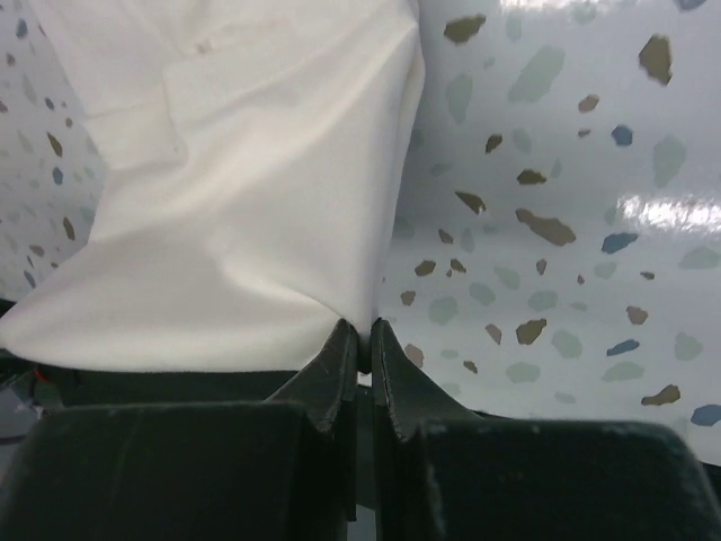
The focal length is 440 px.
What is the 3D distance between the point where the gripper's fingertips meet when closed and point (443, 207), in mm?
112

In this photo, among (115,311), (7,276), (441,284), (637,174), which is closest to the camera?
(637,174)

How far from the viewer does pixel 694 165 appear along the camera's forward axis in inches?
7.38

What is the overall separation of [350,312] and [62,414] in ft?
0.402

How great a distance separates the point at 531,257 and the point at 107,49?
11.19 inches

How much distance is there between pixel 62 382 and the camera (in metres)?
0.461

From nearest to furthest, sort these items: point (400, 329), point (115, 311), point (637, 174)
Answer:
point (637, 174) → point (115, 311) → point (400, 329)

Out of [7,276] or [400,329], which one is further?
[7,276]

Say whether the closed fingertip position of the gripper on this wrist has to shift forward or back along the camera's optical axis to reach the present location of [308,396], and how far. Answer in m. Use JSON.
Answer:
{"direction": "back", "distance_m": 0.066}

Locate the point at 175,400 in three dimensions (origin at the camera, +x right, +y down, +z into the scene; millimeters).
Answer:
(-177, 112, 402)

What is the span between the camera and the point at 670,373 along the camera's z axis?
224mm

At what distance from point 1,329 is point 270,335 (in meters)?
0.182

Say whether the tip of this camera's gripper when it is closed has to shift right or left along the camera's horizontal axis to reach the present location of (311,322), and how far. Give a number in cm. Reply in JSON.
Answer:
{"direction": "left", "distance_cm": 2.0}

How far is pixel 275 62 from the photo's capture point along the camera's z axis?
22.1cm

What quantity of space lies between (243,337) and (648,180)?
0.618ft

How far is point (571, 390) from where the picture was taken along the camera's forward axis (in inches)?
9.80

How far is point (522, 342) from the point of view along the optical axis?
250 mm

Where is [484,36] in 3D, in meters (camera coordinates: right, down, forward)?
(0.053, -0.110, 0.200)

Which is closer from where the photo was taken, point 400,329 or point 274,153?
point 274,153

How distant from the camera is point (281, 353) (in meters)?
0.171

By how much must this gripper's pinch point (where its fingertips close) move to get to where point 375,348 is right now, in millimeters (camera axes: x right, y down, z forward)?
(3, 0, -35)

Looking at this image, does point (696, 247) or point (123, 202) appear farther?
point (123, 202)

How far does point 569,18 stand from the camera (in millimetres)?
185

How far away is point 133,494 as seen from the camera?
1.18 inches

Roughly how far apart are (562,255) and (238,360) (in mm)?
163

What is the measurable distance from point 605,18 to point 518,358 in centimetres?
17.1

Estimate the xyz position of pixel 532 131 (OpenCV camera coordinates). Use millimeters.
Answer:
(77, -69, 207)
